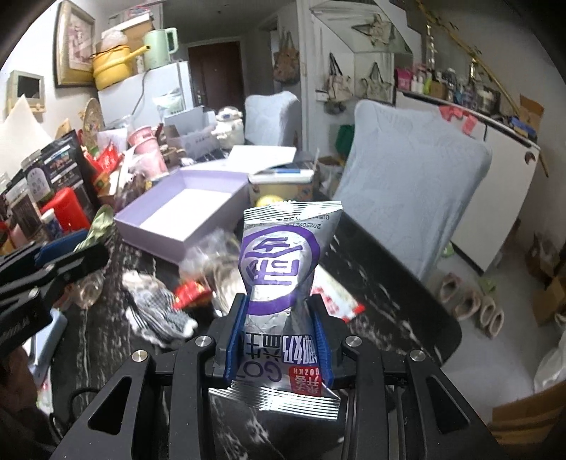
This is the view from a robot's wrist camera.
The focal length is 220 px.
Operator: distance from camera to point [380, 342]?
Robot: 0.208 m
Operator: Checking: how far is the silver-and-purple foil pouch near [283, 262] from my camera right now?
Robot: 0.099 m
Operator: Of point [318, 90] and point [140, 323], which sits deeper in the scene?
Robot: Point [318, 90]
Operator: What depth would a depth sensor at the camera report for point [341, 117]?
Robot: 1.963 m
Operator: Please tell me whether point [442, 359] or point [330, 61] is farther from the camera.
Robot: Point [330, 61]
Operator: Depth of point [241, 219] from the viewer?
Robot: 0.403 m
